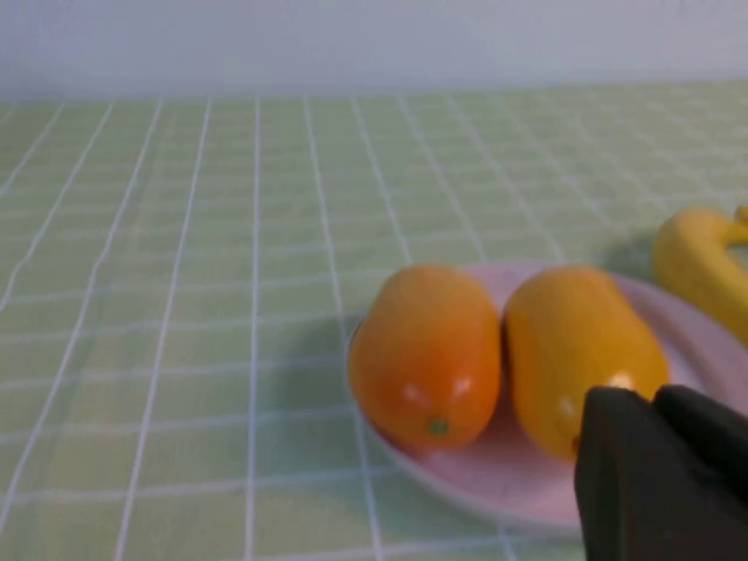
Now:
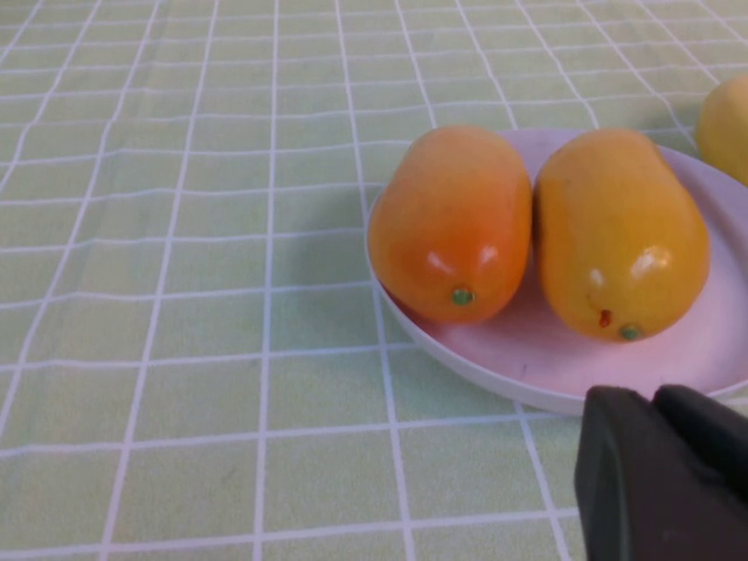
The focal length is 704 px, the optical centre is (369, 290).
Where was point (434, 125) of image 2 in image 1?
[406, 257]
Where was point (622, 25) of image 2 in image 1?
[575, 163]
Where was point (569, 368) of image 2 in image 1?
[547, 489]
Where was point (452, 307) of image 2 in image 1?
[431, 432]
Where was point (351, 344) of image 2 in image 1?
[334, 470]
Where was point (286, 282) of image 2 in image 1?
[270, 410]
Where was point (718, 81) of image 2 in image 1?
[668, 212]
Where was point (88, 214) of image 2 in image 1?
[76, 348]
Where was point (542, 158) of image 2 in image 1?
[509, 286]
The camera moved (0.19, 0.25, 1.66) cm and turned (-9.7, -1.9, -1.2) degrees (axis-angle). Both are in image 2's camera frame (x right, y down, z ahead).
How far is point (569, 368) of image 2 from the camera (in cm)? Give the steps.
In image 1: (547, 489)
Lens distortion: small
With the camera's turn undone = (547, 489) rotated by (9.7, 1.9, 1.2) degrees = (563, 370)
Shift in x = 563 - 569 = -6 px, too small to triangulate
Depth ≈ 27.9 cm
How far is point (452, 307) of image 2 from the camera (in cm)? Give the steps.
In image 1: (431, 432)
Lens distortion: small
With the camera's turn undone = (431, 432) rotated by (9.7, 1.9, 1.2) degrees = (452, 313)
Shift in y = 313 - 307 = 6 px, too small to triangulate
Depth ≈ 25.7 cm
